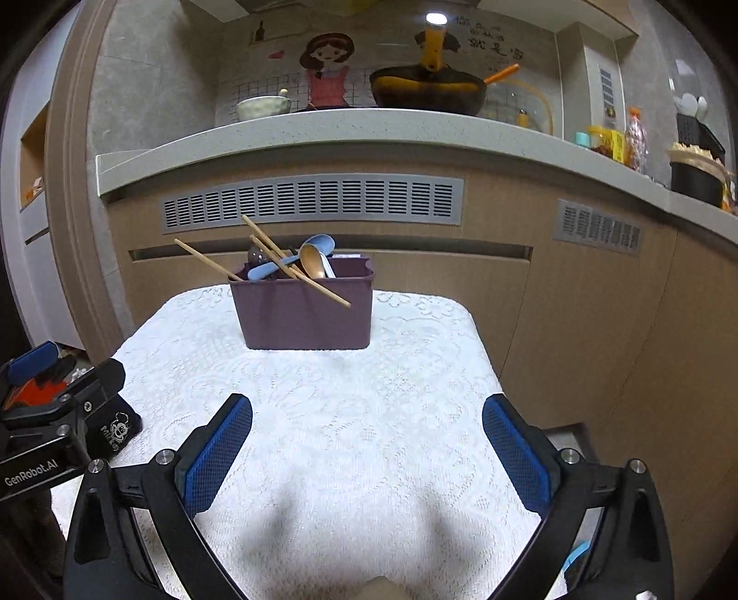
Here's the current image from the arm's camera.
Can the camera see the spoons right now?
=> yes
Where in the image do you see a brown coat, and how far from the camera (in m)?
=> no brown coat in this image
